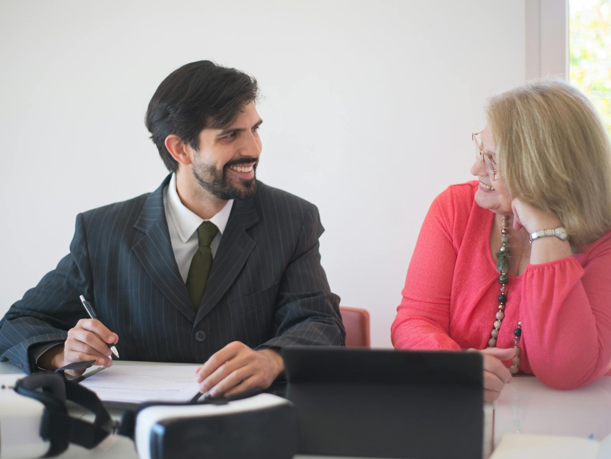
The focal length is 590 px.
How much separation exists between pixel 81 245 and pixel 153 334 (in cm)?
32

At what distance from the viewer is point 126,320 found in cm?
154

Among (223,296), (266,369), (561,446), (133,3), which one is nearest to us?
(561,446)

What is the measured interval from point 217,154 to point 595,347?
3.51 ft

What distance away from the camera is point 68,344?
127 cm

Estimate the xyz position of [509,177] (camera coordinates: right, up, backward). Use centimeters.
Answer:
(50, 13, -144)

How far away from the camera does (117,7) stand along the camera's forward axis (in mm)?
2693

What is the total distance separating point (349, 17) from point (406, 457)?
2.00 metres

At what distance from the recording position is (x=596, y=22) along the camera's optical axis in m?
2.28

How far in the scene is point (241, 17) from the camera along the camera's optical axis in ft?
8.37

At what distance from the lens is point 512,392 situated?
46.6 inches

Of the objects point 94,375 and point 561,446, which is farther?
point 94,375

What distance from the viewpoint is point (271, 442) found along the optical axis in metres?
0.79

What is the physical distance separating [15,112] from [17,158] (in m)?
0.22

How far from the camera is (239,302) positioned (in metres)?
1.52

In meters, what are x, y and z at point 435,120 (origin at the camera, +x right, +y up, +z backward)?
(0.52, 0.43, -2.35)

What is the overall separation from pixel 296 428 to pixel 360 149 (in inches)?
68.4

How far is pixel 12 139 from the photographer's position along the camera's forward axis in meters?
2.82

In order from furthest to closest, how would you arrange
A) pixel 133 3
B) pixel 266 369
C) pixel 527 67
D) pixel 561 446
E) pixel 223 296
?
pixel 133 3 → pixel 527 67 → pixel 223 296 → pixel 266 369 → pixel 561 446

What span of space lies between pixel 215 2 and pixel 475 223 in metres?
1.62

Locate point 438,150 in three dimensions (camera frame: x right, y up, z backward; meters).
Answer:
(0.53, 0.32, -2.36)

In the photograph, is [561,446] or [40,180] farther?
[40,180]

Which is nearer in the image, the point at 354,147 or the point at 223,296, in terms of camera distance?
the point at 223,296
